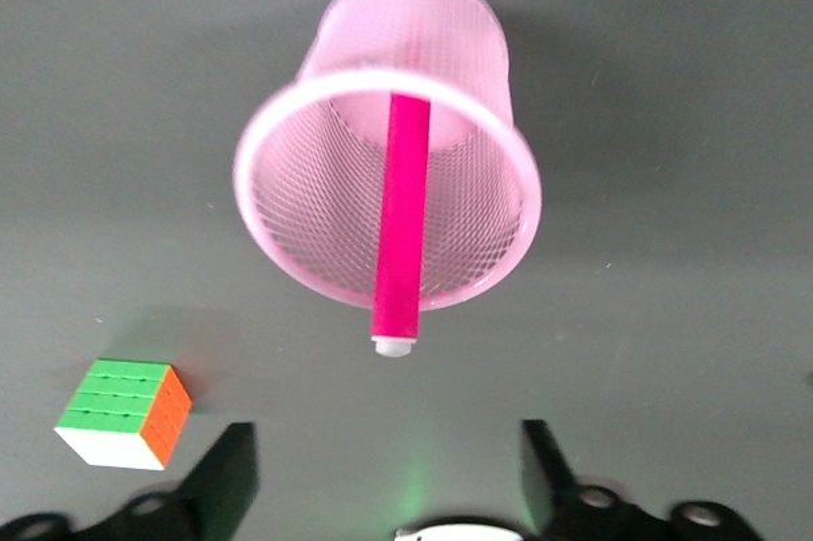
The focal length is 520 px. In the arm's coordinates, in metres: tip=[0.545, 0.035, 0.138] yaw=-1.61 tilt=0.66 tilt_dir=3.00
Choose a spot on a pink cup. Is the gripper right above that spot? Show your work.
Pink cup: at (292, 225)
Going straight down, the gripper lands at: (423, 195)
Gap right in the picture ≈ -0.039 m
Gap up in the picture ≈ 0.046 m, ignoring height (the point only appears below the landing spot because of the viewpoint)
Picture right, in the arm's axes = (cos(yaw), sin(yaw)) = (cos(-1.61), sin(-1.61)) = (-0.039, -0.999)
Picture up, in the arm's axes = (-sin(yaw), cos(yaw)) = (0.999, -0.039)
Move = gap right * picture right + gap up * picture up = -0.039 * (-0.039, -0.999) + 0.046 * (0.999, -0.039) = (0.047, 0.037) m
Target = tip + move = (0.545, 0.035) + (0.047, 0.037) = (0.592, 0.072) m
Length of the move = sqrt(0.047^2 + 0.037^2) = 0.060 m
Lined up (within 0.02 m)? 0.060 >= 0.02, so no
